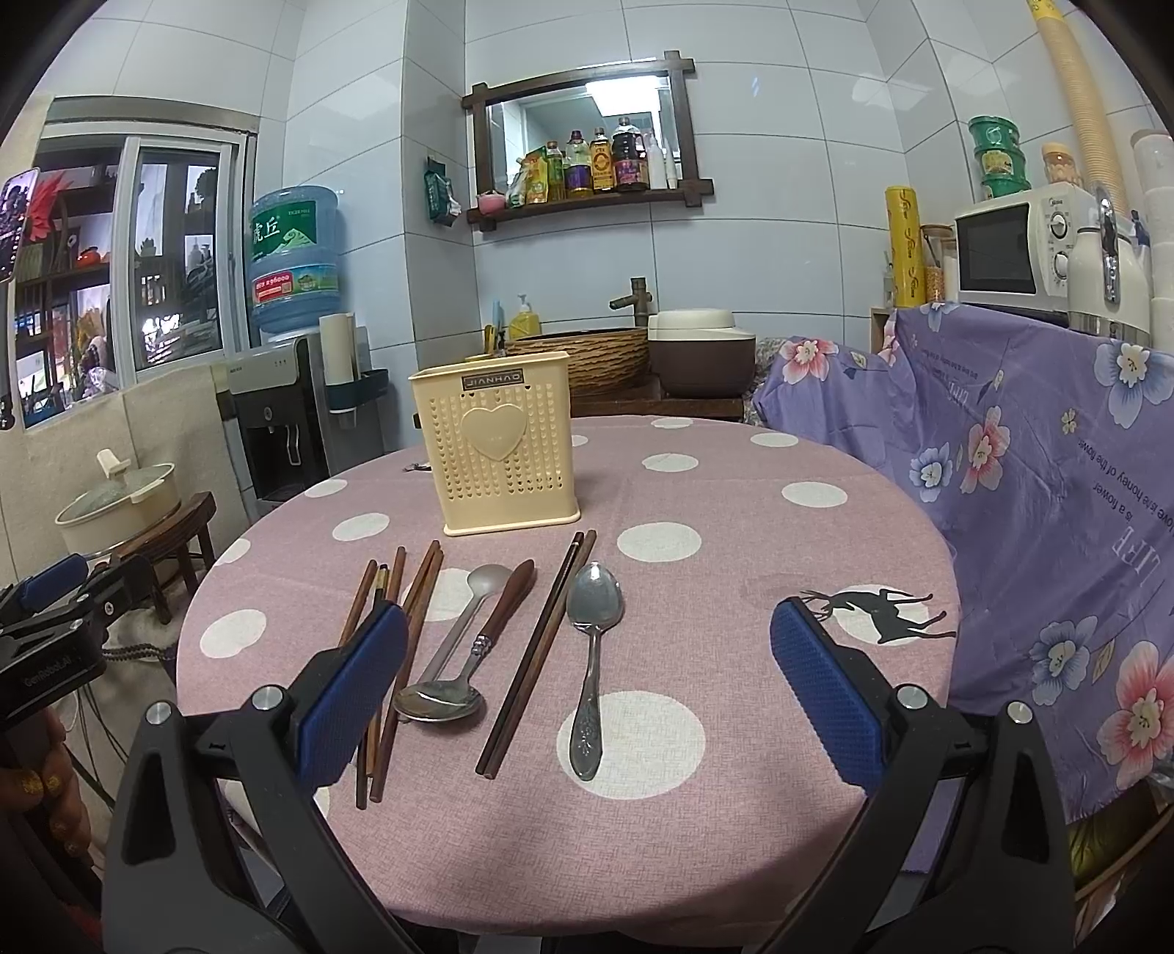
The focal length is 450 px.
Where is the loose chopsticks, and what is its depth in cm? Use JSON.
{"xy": [418, 608], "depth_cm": 29.8}
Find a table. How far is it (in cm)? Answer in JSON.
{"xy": [734, 845], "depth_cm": 12.6}
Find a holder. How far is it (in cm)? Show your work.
Position in the image: (501, 448)
Edges: (428, 452), (570, 436)
Span in pixels = √((570 - 428)² + (452 - 436)²) = 143 px
Actual span ≈ 12.9 cm
Distance = focal length × actual span / span in pixels = 450 × 12.9 / 143 = 40.6 cm
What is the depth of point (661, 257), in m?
1.25
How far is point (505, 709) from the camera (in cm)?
21.2
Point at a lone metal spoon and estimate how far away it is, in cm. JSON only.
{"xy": [591, 661], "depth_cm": 24.5}
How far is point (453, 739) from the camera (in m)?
0.19
